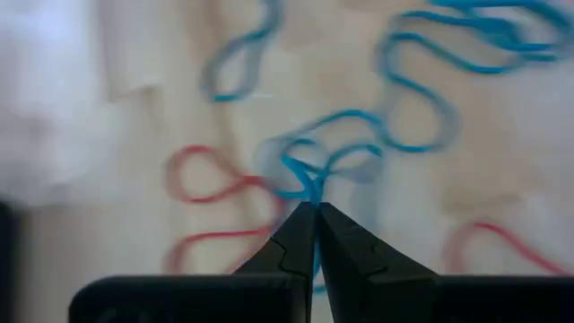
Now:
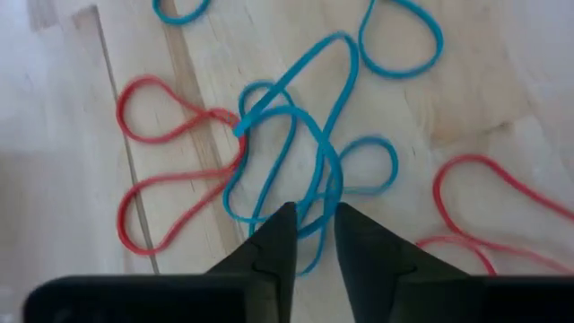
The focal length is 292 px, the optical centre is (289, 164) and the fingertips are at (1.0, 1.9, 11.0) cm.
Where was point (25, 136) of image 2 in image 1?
[84, 191]
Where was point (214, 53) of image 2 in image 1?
[255, 127]
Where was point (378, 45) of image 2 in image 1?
[396, 123]
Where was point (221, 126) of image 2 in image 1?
[261, 191]
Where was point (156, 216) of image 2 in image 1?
[202, 266]
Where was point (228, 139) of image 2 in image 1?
[267, 202]
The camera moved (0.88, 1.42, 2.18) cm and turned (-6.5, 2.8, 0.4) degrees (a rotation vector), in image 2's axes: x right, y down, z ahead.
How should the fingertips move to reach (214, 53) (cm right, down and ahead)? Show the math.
Same point in image 1: (255, 127)
Lens distortion: small
With the camera's turn undone = (255, 127) rotated by (6.5, -2.8, -0.4) degrees = (239, 93)
Disparity in y = 93 − 53 = 40 px
Pixels from centre = 93 − 164 = -71 px
Depth = (focal length × move down − pixels from centre × move ahead) ÷ disparity = (292 × 1.42 − (-71) × 2.18) ÷ 40 = (414.64 − (-154.78)) ÷ 40 = 569.42 ÷ 40 = 14.2 cm
Right of the camera = (x − centre x) × depth ÷ focal length = (214 − 289) × 14.2 ÷ 292 = -3.6 cm
Down from the camera = (y − centre y) × depth ÷ focal length = (53 − 164) × 14.2 ÷ 292 = -5.4 cm
From the fingertips = (right, down, depth) − fingertips = (-3.6, -5.4, 14.2) − (1.0, 1.9, 11.0) = (-4.6, -7.3, 3.2) cm
Between the fingers? no
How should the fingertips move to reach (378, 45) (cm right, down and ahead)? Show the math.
Same point in image 1: (396, 123)
Lens distortion: small
With the camera's turn undone = (396, 123) rotated by (6.5, -2.8, -0.4) degrees = (382, 89)
Disparity in y = 89 − 45 = 44 px
Pixels from centre = 89 − 164 = -75 px
Depth = (focal length × move down − pixels from centre × move ahead) ÷ disparity = (292 × 1.42 − (-75) × 2.18) ÷ 44 = (414.64 − (-163.5)) ÷ 44 = 578.14 ÷ 44 = 13.1 cm
Right of the camera = (x − centre x) × depth ÷ focal length = (378 − 289) × 13.1 ÷ 292 = 4.0 cm
Down from the camera = (y − centre y) × depth ÷ focal length = (45 − 164) × 13.1 ÷ 292 = -5.3 cm
From the fingertips = (right, down, depth) − fingertips = (4.0, -5.3, 13.1) − (1.0, 1.9, 11.0) = (3.0, -7.2, 2.1) cm
Between the fingers? no
